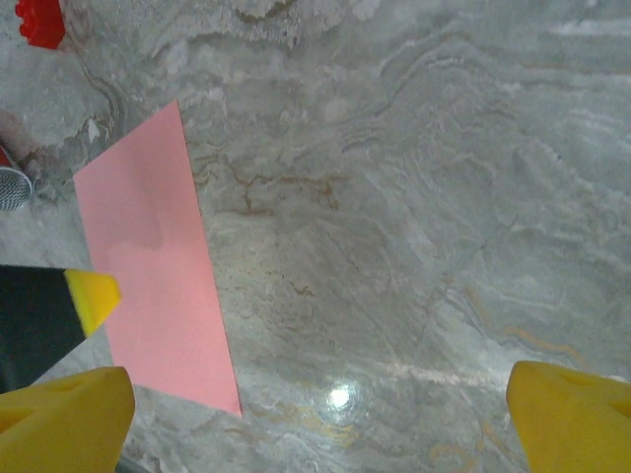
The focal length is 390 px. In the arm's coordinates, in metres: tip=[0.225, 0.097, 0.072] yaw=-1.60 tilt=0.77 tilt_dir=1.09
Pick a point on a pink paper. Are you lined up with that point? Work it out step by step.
Pink paper: at (136, 196)
Where the gripper would land, going straight down: (430, 316)
Error right in the image ≈ -0.219 m
Error up in the image ≈ 0.042 m
Image right, in the arm's axes = (cos(yaw), sin(yaw)) = (cos(-1.60), sin(-1.60)) = (-0.029, -1.000)
Image up, in the arm's axes = (-sin(yaw), cos(yaw)) = (1.000, -0.029)
Move = error right · image right + error up · image up = -0.219 · (-0.029, -1.000) + 0.042 · (1.000, -0.029) = (0.048, 0.218) m
Goal = tip + move = (0.225, 0.097) + (0.048, 0.218) = (0.273, 0.315) m
Distance to move = √(0.048² + 0.218²) = 0.223 m
Lined up (within 0.02 m)? 0.223 ≥ 0.02, so no
